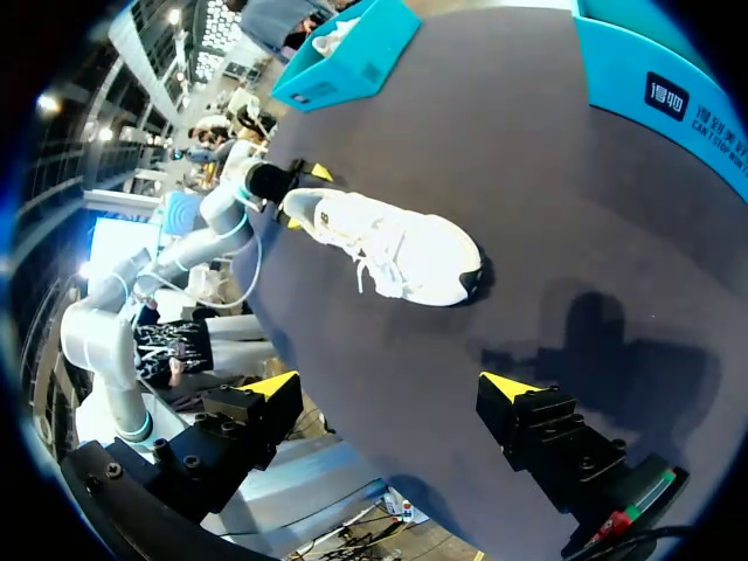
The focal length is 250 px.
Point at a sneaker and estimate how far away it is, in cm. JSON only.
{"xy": [392, 246], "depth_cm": 25.0}
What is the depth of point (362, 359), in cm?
37.3
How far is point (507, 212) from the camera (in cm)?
25.0
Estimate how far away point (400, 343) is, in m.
0.33
